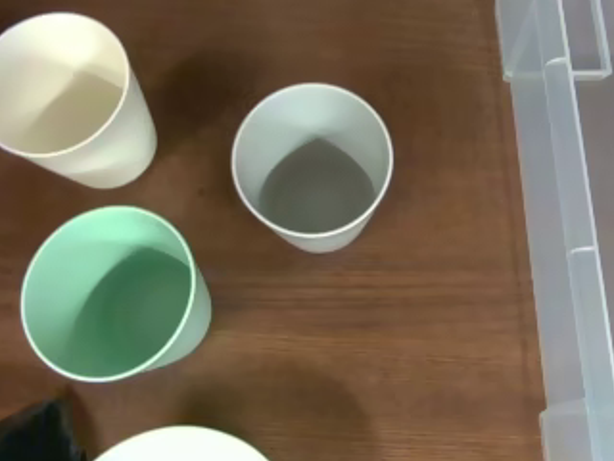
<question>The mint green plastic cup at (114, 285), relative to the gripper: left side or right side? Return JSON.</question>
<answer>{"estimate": "left"}</answer>
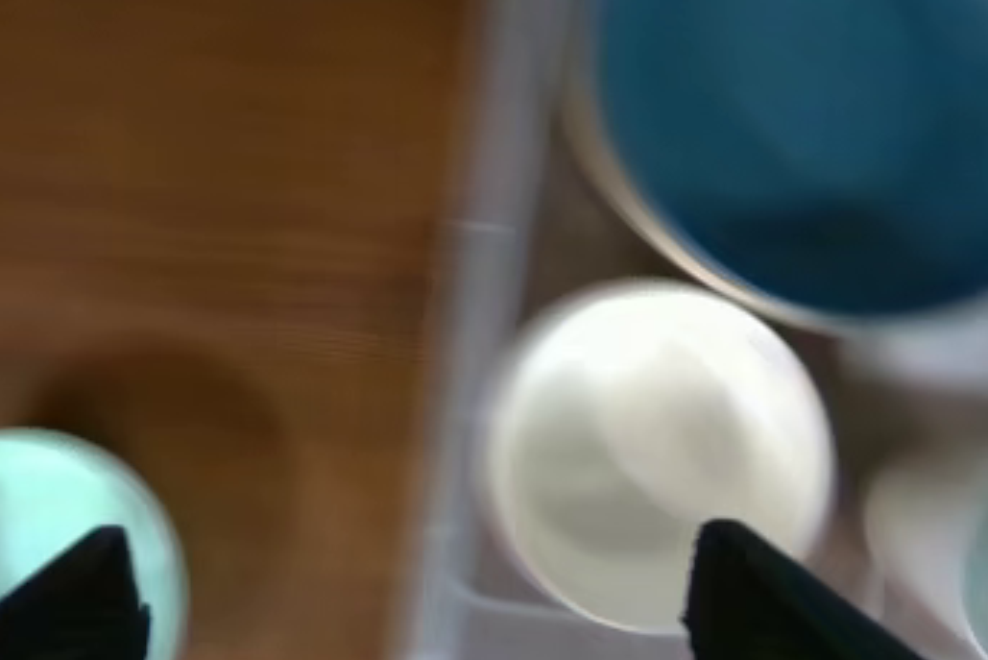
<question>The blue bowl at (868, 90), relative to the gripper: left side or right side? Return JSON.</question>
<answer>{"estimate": "right"}</answer>
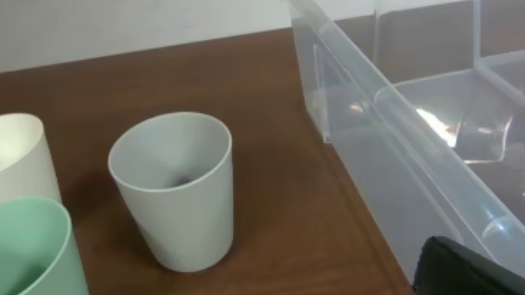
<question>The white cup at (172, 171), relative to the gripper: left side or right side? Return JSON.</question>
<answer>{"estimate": "left"}</answer>
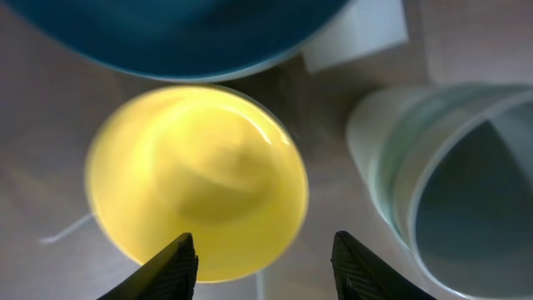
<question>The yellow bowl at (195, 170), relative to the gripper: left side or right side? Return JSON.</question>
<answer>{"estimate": "left"}</answer>
